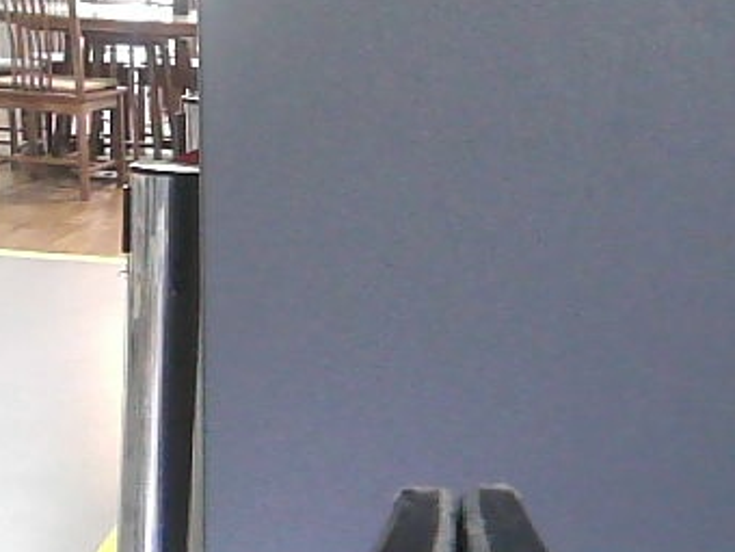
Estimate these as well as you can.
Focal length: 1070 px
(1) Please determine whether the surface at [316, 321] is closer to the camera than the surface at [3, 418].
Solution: yep
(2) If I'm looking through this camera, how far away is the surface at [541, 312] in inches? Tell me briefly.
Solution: I'd say 21 inches.
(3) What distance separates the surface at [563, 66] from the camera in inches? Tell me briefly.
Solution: 19 inches or so.
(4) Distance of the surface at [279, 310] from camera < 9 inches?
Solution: nope
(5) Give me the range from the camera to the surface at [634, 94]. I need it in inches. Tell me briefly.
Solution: I'd say 19 inches.
